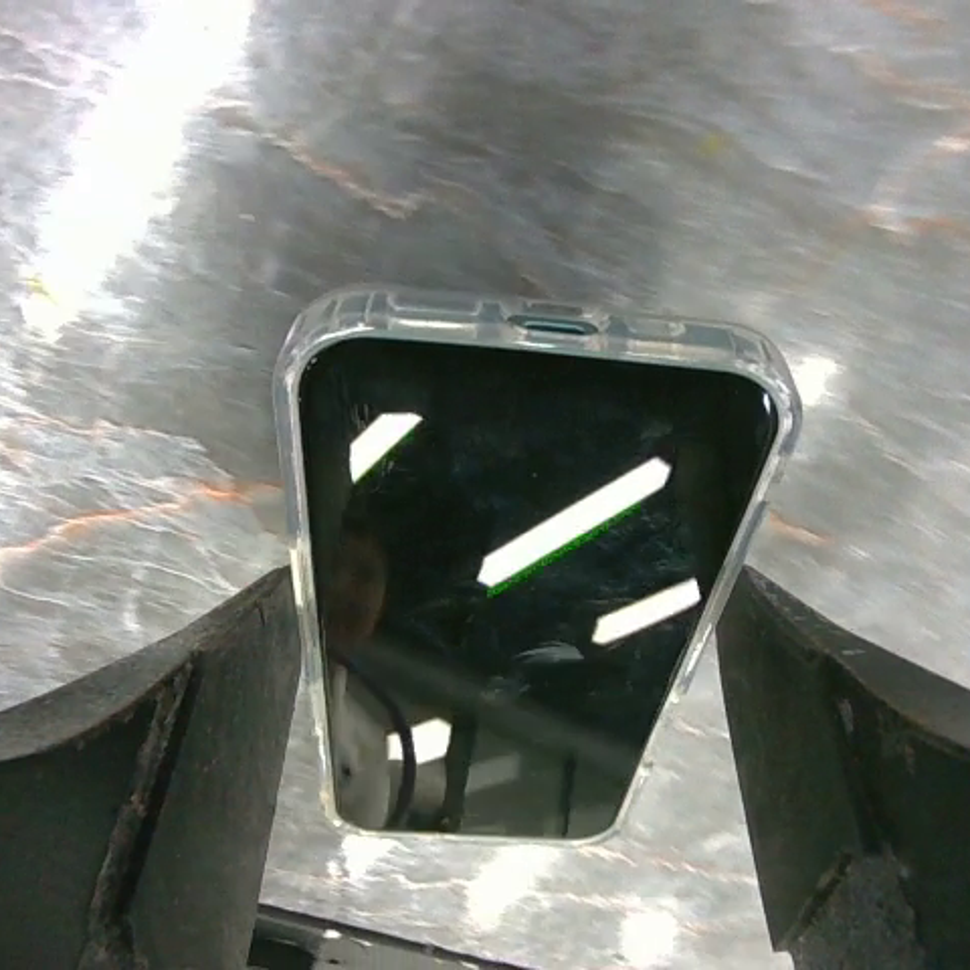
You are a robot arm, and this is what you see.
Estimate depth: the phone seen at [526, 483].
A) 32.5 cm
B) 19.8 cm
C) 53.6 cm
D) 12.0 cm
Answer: D
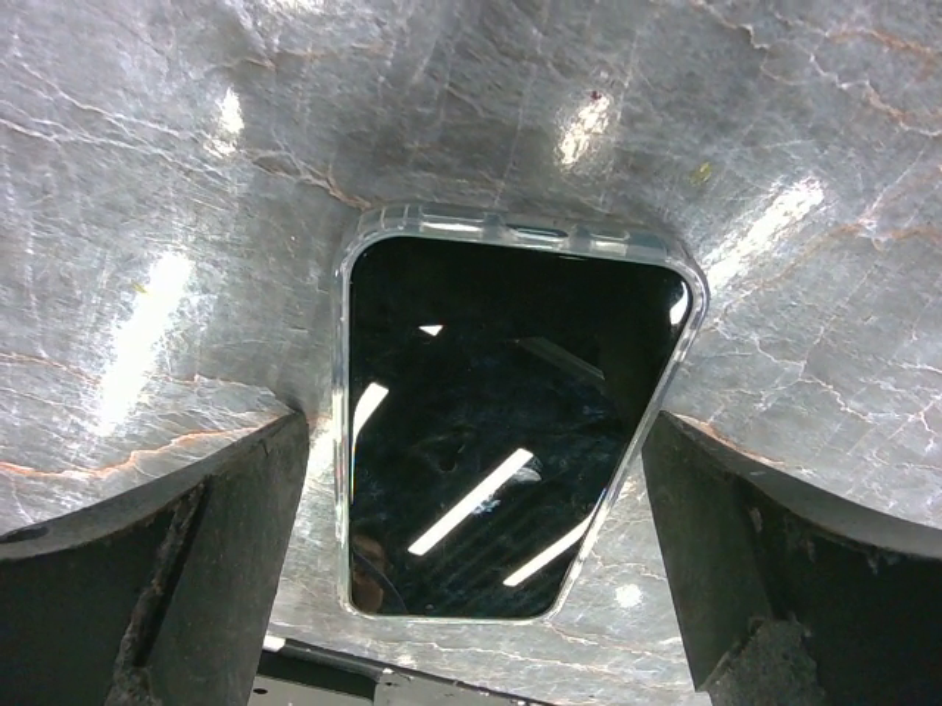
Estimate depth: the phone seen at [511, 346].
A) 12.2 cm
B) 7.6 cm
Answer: A
